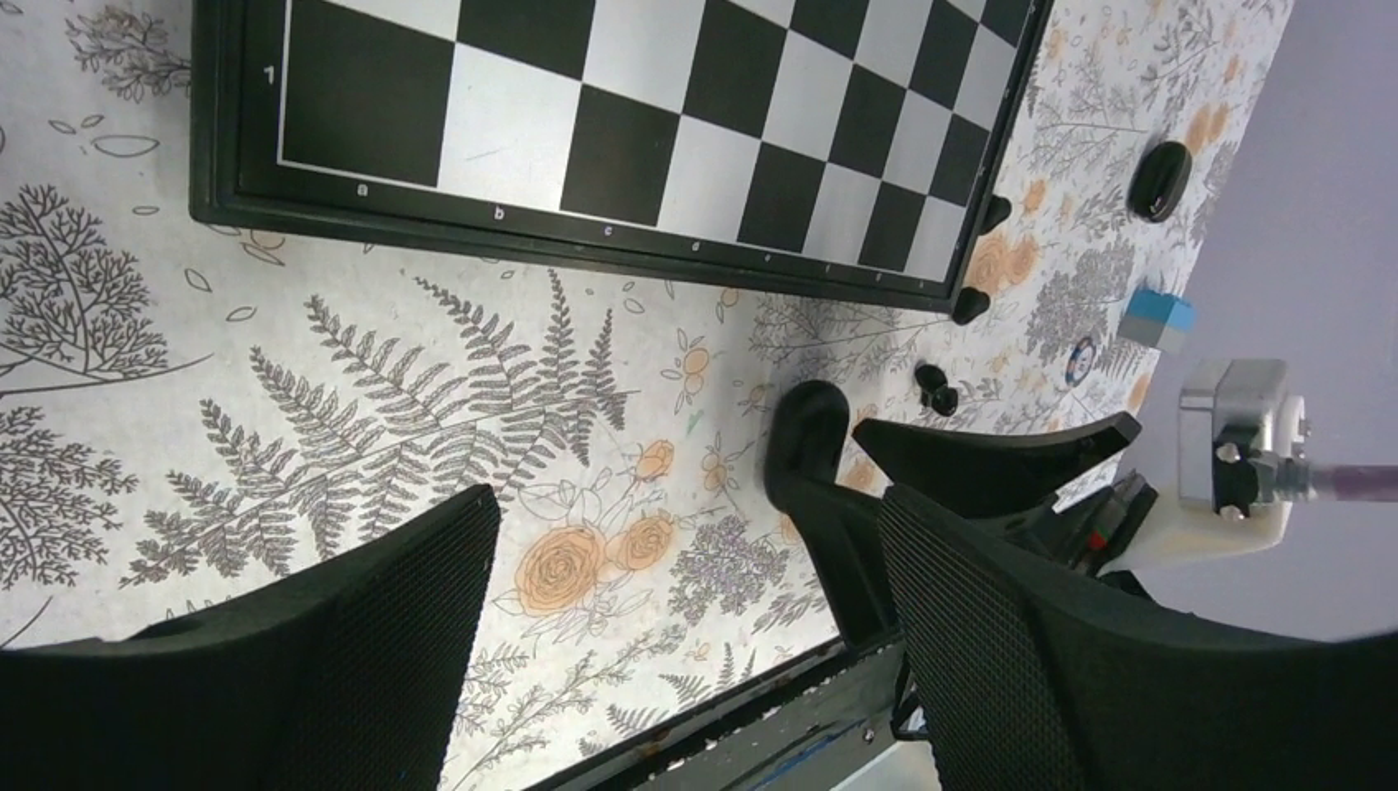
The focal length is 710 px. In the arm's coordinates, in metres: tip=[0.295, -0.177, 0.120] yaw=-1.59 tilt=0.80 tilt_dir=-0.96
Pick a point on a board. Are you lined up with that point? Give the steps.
Board: at (716, 140)
Where the gripper would land, going straight down: (476, 350)
Gap right in the image ~ 0.080 m
Gap up in the image ~ 0.061 m
Image right, in the arm's axes = (cos(yaw), sin(yaw)) = (cos(-1.59), sin(-1.59)) = (-0.019, -1.000)
Image up, in the arm's axes = (-sin(yaw), cos(yaw)) = (1.000, -0.019)
Move = gap right * image right + gap up * image up = 0.080 * (-0.019, -1.000) + 0.061 * (1.000, -0.019) = (0.059, -0.081) m
New position = tip + move = (0.295, -0.177) + (0.059, -0.081) = (0.354, -0.258) m
Distance to move = sqrt(0.059**2 + (-0.081)**2) = 0.100 m
Lined up (within 0.02 m)? 0.100 >= 0.02, so no
